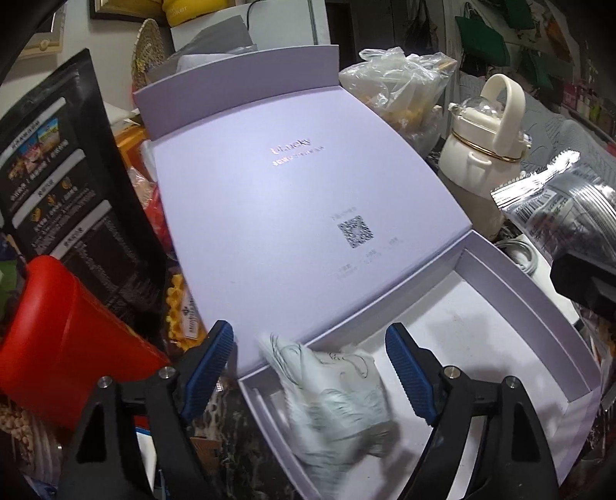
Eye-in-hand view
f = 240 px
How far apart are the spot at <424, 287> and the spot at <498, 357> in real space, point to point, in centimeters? 10.2 centimeters
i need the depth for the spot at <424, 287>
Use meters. 0.181 meters
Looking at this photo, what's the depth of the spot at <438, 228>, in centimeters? 16.6 centimeters
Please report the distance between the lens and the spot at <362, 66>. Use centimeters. 21.2 centimeters
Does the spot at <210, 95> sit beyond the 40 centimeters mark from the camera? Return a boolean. False
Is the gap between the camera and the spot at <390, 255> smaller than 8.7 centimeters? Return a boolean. False
